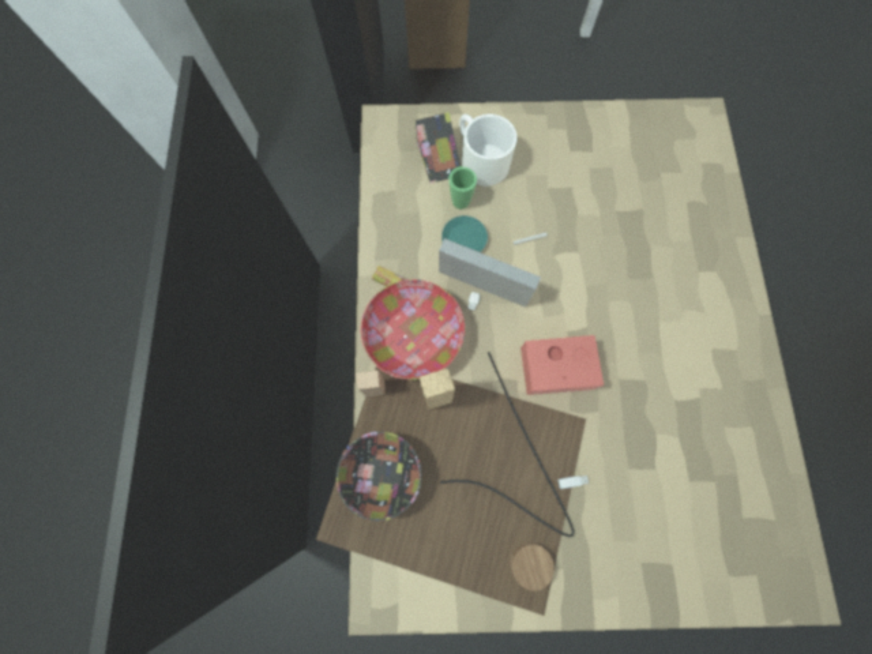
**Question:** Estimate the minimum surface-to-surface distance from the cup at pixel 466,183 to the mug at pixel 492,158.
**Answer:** 2.4 centimeters.

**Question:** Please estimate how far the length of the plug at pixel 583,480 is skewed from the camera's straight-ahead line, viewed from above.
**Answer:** 82 deg.

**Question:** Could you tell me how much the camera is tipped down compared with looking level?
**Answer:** 74 deg.

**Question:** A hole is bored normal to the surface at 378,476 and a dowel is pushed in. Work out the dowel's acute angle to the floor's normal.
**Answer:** 0 deg.

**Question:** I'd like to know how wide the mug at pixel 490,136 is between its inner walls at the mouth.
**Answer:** 8.7 centimeters.

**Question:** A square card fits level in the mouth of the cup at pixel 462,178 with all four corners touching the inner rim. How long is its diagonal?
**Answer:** 4.1 centimeters.

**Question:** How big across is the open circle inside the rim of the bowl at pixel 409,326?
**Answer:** 17.1 centimeters.

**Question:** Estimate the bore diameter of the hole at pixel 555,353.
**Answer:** 2.6 centimeters.

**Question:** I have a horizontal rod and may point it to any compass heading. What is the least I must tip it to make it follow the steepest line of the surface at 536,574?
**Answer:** 0 deg.

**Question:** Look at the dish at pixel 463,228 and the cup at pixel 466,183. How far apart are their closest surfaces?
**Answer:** 1.8 centimeters.

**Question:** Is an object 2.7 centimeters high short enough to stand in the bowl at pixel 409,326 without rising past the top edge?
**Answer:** Yes.

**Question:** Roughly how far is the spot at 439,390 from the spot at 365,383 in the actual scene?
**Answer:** 13.3 centimeters.

